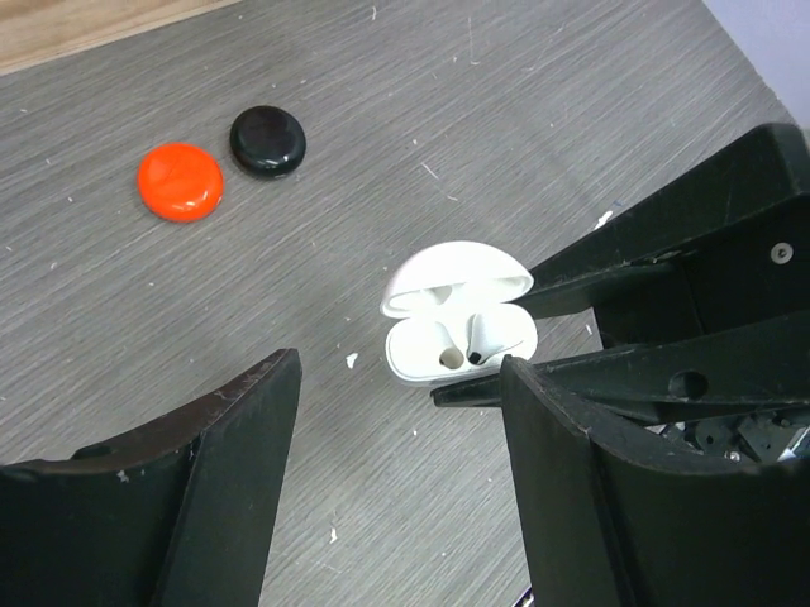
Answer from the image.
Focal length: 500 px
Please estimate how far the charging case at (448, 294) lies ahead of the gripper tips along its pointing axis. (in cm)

1.5 centimetres

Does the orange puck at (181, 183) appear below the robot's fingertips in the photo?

No

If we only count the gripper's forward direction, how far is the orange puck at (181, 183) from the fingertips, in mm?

163 millimetres

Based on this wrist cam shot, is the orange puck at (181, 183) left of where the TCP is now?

Yes

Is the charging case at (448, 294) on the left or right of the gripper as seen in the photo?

Right

